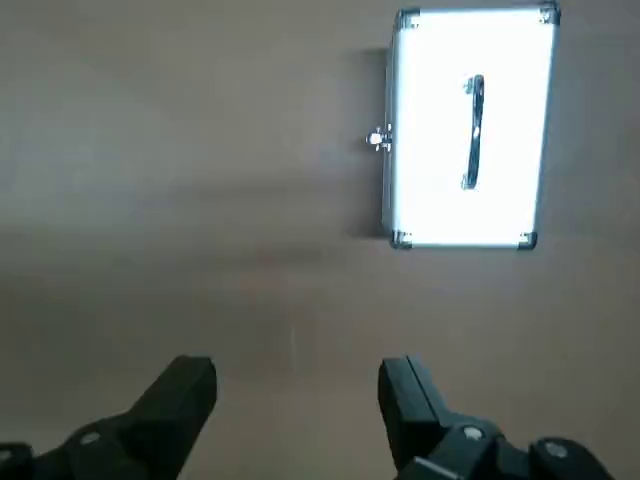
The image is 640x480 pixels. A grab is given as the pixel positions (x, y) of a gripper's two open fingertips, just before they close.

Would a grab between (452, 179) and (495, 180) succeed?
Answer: No

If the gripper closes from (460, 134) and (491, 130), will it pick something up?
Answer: Yes

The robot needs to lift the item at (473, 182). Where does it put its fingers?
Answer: [[460, 136], [491, 134]]

